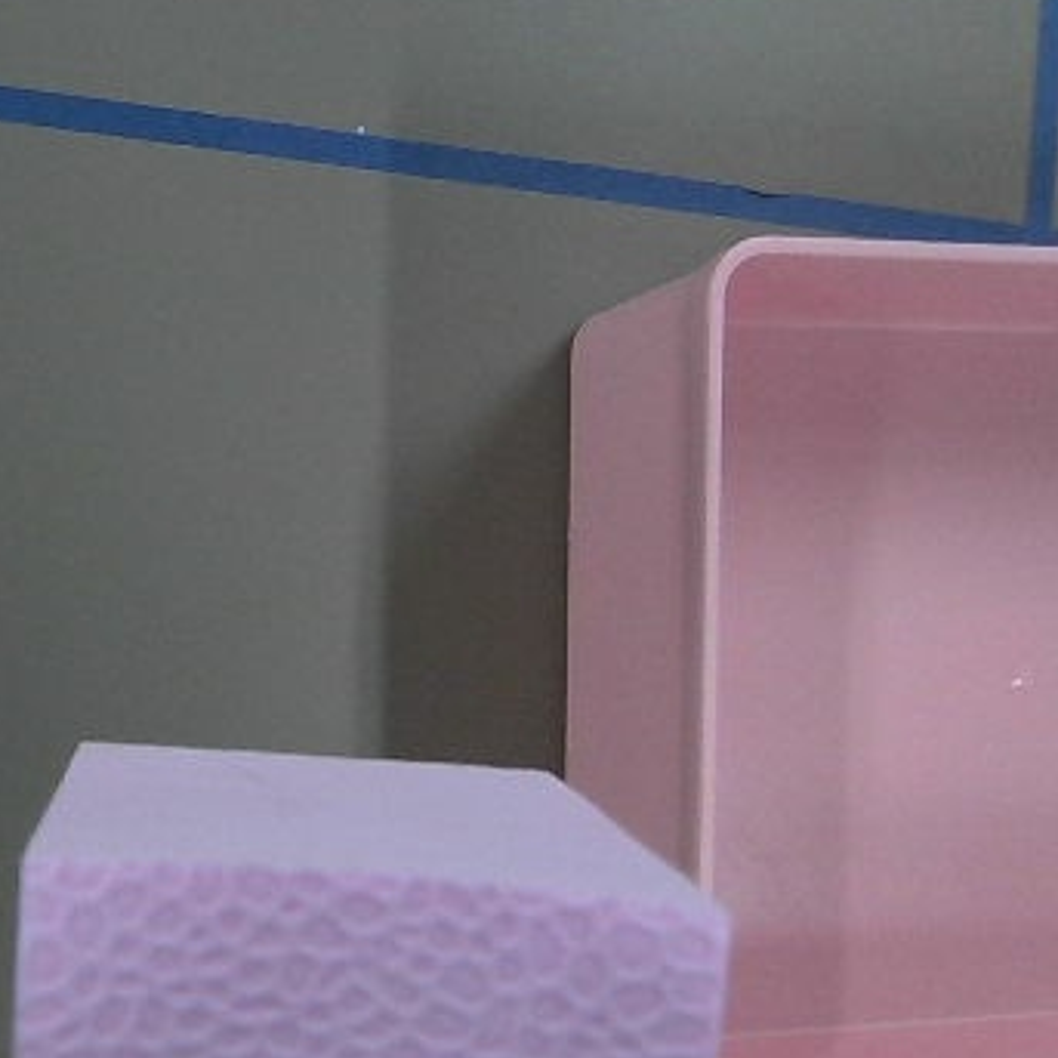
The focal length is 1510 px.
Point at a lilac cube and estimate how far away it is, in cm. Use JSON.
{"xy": [306, 970], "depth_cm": 11.5}
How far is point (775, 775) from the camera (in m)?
0.465
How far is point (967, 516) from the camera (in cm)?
47.8
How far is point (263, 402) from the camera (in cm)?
43.8
